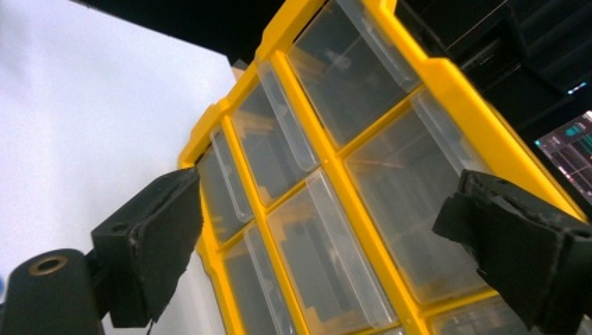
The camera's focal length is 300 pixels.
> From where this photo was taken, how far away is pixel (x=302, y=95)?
262 mm
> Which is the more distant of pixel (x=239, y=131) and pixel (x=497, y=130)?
Pixel (x=239, y=131)
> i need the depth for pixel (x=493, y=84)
1523 mm
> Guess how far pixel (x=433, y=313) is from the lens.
184 mm
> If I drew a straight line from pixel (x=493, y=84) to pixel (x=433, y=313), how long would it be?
1701 mm
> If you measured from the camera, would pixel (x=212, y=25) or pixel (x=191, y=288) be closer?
Pixel (x=191, y=288)
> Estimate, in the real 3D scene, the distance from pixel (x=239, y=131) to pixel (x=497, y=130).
232 mm
